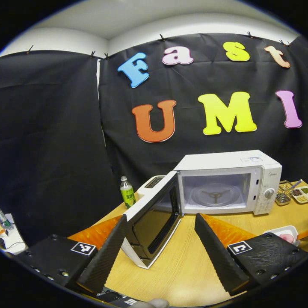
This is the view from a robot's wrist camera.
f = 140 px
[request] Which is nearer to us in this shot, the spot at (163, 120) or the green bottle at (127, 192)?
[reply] The green bottle at (127, 192) is closer to the camera.
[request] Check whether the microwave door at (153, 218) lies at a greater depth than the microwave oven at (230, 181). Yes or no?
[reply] no
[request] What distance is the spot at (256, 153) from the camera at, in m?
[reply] Close to 0.505 m.
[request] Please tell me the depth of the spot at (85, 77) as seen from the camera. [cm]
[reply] About 79.8 cm.
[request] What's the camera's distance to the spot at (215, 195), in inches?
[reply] The camera is 22.2 in from the spot at (215, 195).
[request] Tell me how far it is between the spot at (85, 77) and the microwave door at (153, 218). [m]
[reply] Best guess: 1.115 m.
